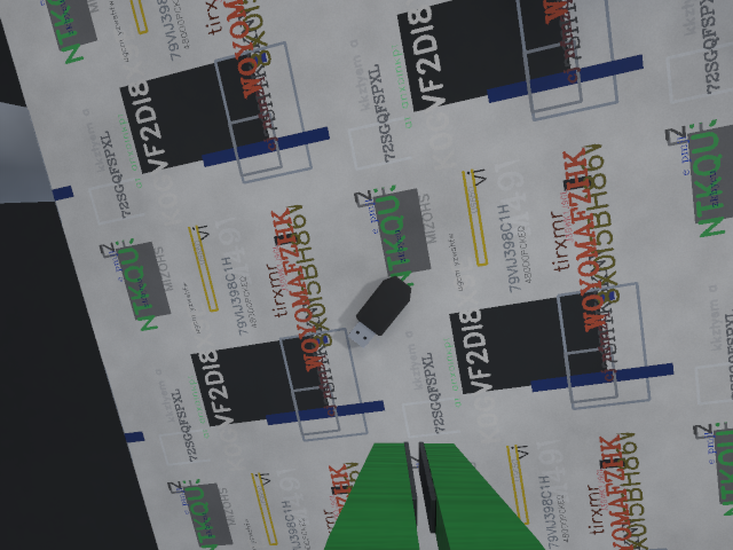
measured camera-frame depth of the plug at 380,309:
26.4 centimetres
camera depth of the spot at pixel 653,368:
25.7 centimetres
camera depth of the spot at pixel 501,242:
25.6 centimetres
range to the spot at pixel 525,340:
26.4 centimetres
